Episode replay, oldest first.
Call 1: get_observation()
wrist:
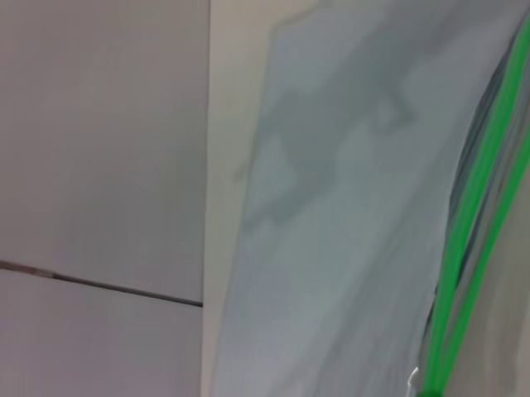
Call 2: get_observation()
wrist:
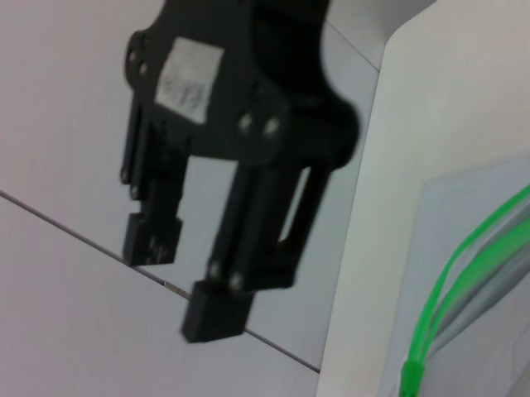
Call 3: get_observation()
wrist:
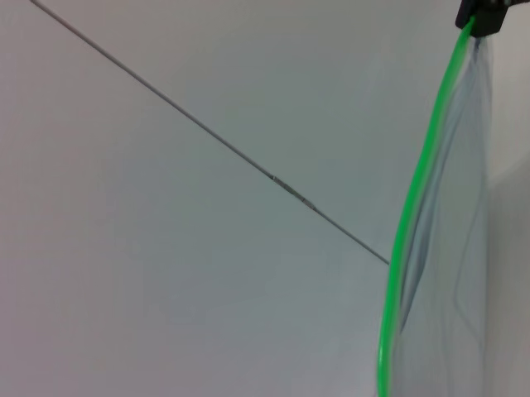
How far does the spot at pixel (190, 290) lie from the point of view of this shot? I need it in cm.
35.7cm
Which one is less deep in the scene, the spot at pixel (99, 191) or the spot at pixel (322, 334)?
The spot at pixel (99, 191)
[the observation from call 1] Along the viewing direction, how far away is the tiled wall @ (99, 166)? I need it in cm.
36.3cm
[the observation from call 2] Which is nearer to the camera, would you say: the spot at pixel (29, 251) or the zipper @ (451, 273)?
The spot at pixel (29, 251)
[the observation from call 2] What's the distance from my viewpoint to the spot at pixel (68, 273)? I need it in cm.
33.3cm
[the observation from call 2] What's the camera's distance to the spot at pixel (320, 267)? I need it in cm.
47.2cm
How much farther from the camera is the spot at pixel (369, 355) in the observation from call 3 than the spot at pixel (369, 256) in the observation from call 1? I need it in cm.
14.8cm
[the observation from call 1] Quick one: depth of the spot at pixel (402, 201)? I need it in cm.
27.6cm
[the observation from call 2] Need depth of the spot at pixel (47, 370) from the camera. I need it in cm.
31.2cm
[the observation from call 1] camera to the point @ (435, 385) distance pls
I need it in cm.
23.4cm
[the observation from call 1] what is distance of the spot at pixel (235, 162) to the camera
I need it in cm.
41.1cm
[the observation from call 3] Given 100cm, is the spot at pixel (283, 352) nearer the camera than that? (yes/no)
Yes
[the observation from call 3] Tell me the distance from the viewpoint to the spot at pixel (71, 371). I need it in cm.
30.5cm
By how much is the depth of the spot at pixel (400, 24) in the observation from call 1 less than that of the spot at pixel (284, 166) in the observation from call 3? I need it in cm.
10.5cm
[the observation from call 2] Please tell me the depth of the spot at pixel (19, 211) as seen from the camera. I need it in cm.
32.4cm
